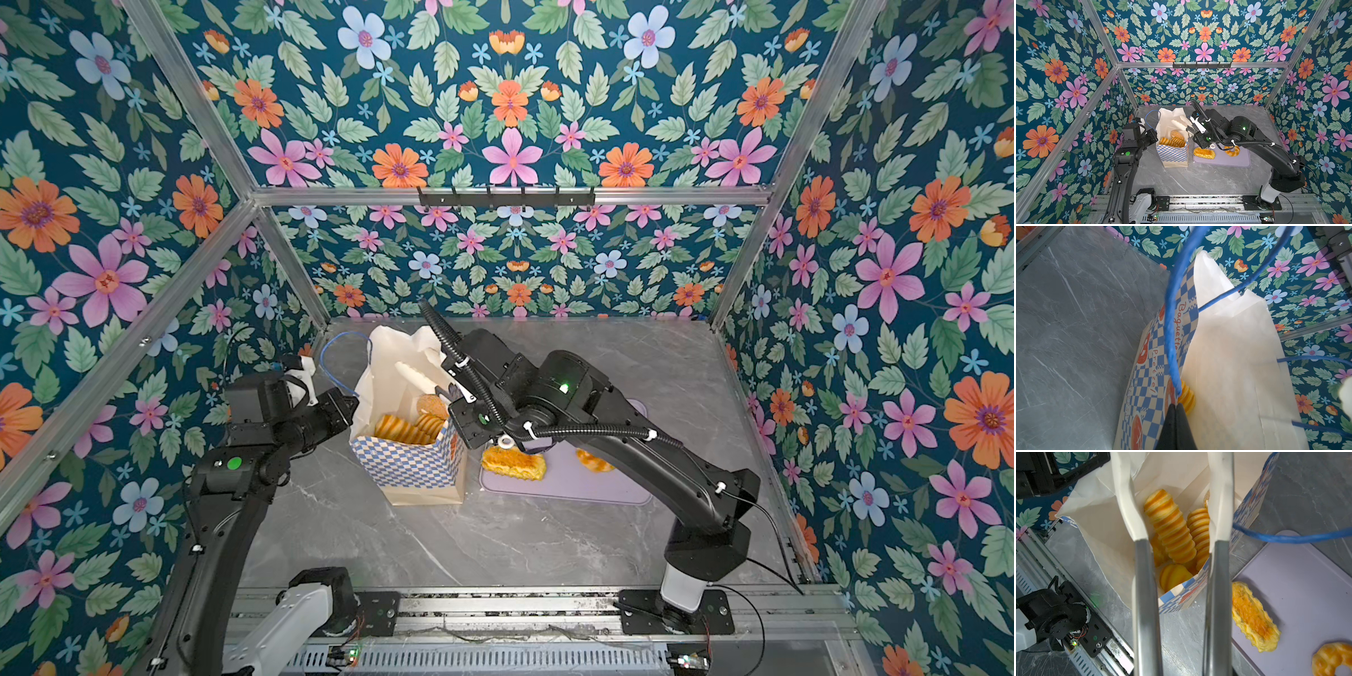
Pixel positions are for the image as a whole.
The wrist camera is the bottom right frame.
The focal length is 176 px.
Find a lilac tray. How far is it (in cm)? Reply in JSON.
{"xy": [1326, 590], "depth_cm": 37.7}
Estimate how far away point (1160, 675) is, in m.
0.06
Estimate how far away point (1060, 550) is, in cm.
51.2
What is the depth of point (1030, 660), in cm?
45.3
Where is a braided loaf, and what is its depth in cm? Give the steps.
Location: (1254, 616)
Edge pixels: (1238, 626), (1263, 609)
Size in the image = √((1263 − 1238)² + (626 − 609)²) = 30 px
True size ≈ 5.9 cm
Depth = focal length × true size / size in the image = 176 × 5.9 / 30 = 34.6 cm
